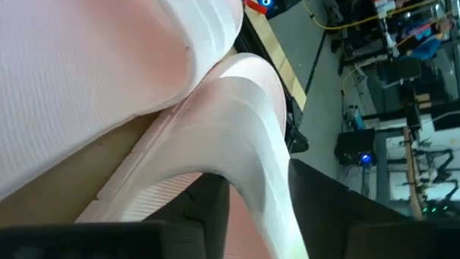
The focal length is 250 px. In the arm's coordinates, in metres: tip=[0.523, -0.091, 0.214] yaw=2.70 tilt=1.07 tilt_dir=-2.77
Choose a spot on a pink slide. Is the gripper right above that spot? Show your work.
Pink slide: pixel (110, 52)
Where the gripper would land: (265, 168)
Offset right in the picture ≈ -0.058 m
Offset up in the picture ≈ 0.045 m
Picture right, in the arm's axes = (cos(yaw), sin(yaw)) = (cos(2.70), sin(2.70)) = (-0.904, 0.427)
Picture up, in the arm's axes = (-sin(yaw), cos(yaw)) = (-0.427, -0.904)
Move = offset right × picture right + offset up × picture up = -0.058 × (-0.904, 0.427) + 0.045 × (-0.427, -0.904) = (0.033, -0.065) m
Target = tip + move = (0.523, -0.091) + (0.033, -0.065) = (0.556, -0.156) m
Length of the move = √(0.033² + (-0.065)²) = 0.073 m
Lined up (within 0.02 m)? 0.073 ≥ 0.02, so no
